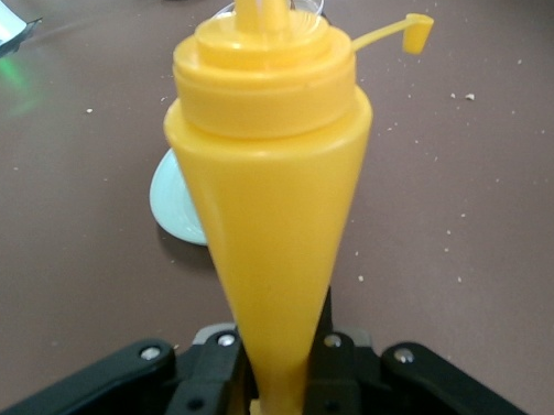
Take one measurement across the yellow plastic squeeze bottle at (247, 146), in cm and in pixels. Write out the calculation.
Physical span ≈ 4.3 cm
Edge pixels: (166, 119), (355, 183)
Apparent span = √((355 − 166)² + (183 − 119)²) = 200 px
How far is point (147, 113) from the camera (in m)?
0.578
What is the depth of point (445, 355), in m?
0.267
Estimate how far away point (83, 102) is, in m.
0.651
